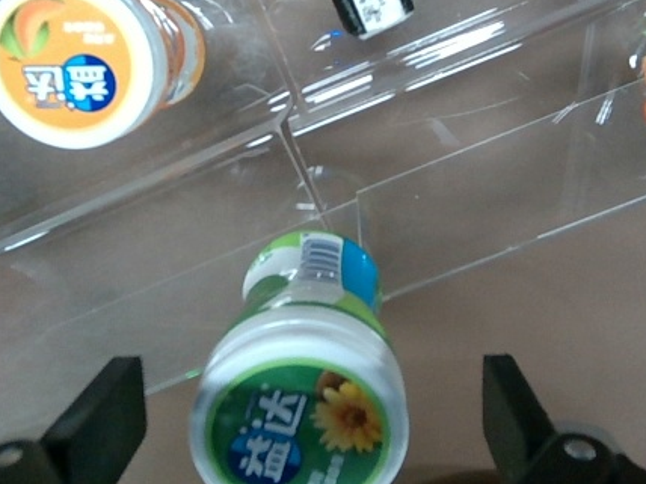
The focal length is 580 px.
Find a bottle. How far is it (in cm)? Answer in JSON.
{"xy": [299, 418], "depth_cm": 13.9}
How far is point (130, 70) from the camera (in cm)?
18.3
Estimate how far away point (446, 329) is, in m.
0.389
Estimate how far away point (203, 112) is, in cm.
35.6
